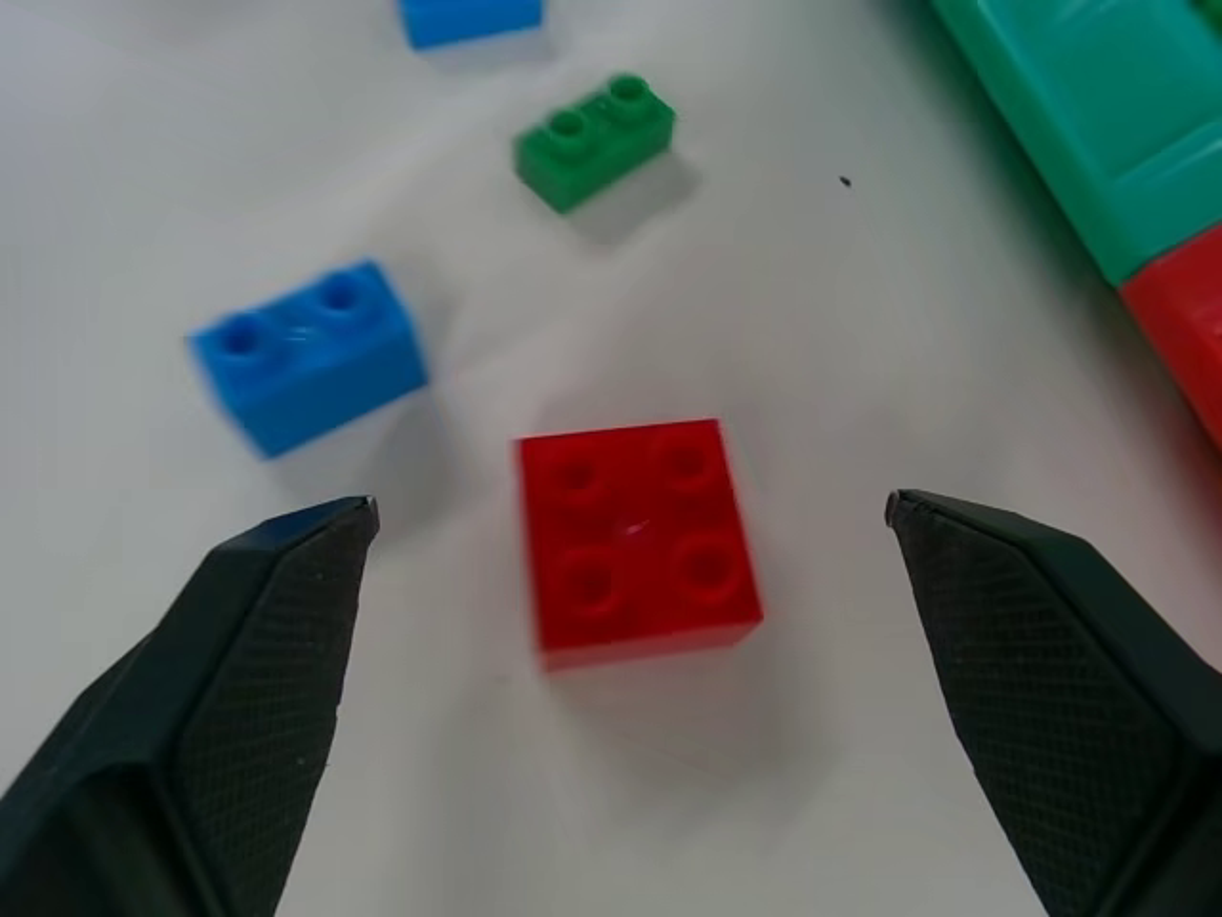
Input: the red block, width
Report lengths in meters. Leave out the unit.
Output: 0.03
